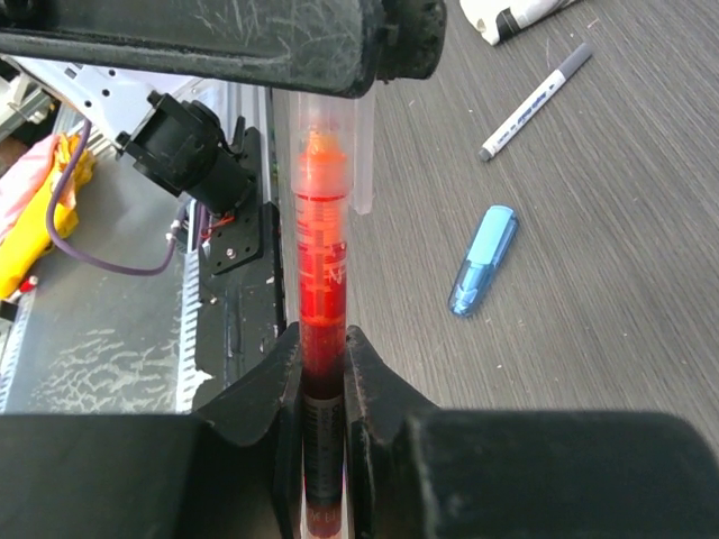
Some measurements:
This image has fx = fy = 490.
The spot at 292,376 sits 10.0 centimeters from the camera.
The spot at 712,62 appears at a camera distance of 35.3 centimeters.
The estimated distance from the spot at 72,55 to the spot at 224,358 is 40.9 centimeters.
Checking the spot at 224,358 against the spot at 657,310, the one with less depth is the spot at 657,310.
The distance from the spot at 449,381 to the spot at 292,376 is 26.4 centimeters.
